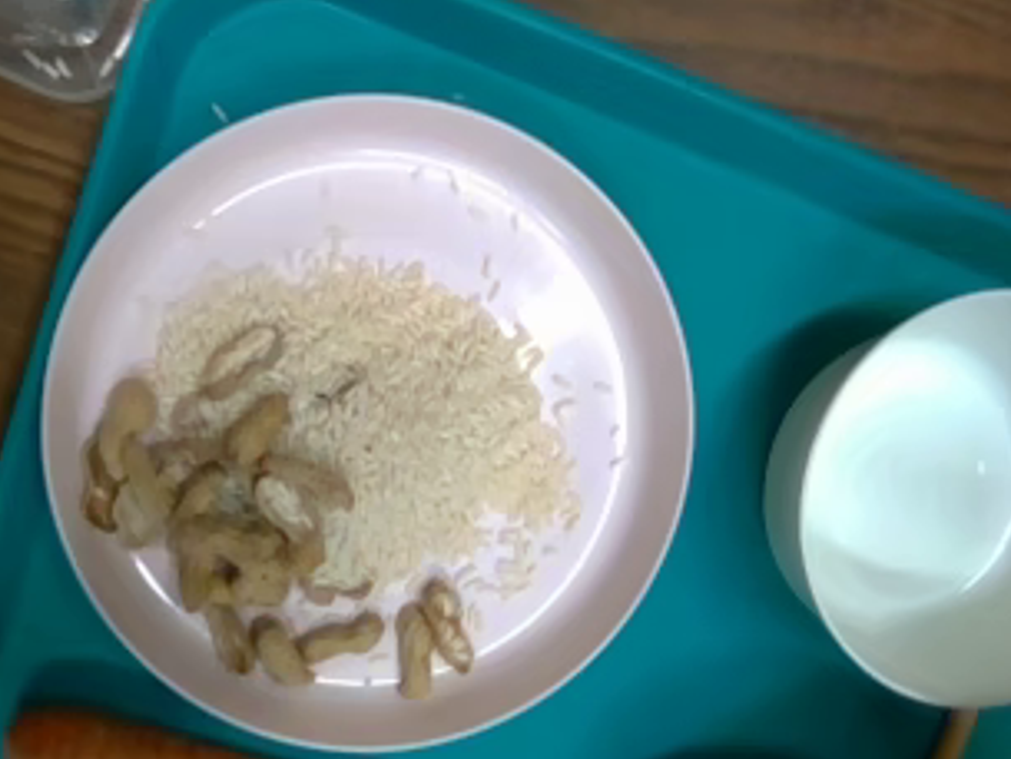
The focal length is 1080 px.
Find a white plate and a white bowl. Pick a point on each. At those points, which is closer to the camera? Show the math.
White plate: at (372, 177), depth ≈ 30.8 cm
White bowl: at (976, 472), depth ≈ 34.7 cm
Depths: 30.8 < 34.7
Answer: white plate
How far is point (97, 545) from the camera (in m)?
0.31
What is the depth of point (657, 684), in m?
0.35
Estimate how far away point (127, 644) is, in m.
0.30
